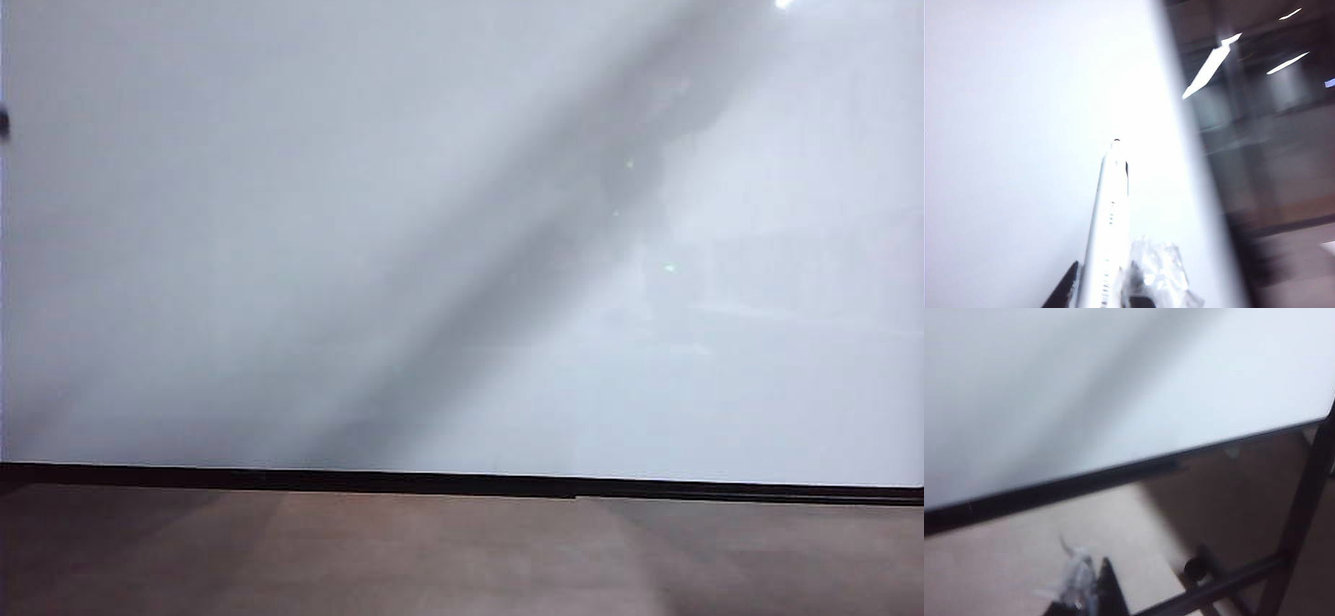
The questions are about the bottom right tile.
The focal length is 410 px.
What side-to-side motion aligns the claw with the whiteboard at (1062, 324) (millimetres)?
Left: 66 millimetres

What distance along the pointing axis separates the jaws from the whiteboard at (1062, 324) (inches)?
13.4 inches

